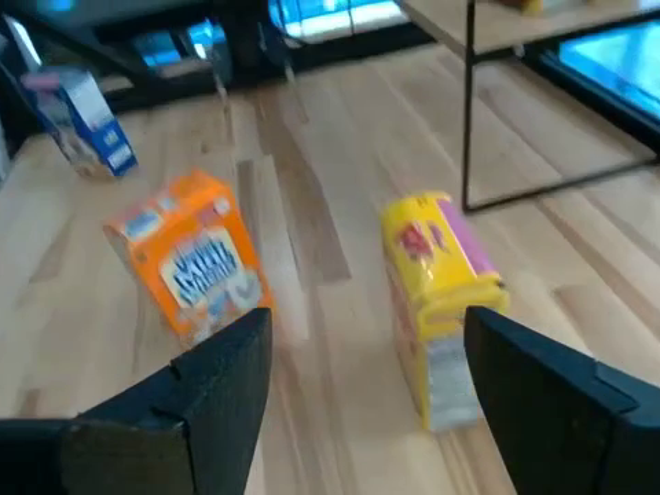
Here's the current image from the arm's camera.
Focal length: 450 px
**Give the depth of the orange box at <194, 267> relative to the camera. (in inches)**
About 11.2 inches from the camera.

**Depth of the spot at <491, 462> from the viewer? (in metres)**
The spot at <491, 462> sits about 0.253 metres away.

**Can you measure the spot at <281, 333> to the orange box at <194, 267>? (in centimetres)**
It's about 9.3 centimetres.

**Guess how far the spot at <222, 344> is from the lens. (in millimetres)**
Approximately 84 millimetres.

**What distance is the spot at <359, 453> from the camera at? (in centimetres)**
26.9 centimetres from the camera.

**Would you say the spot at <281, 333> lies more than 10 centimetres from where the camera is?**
Yes.

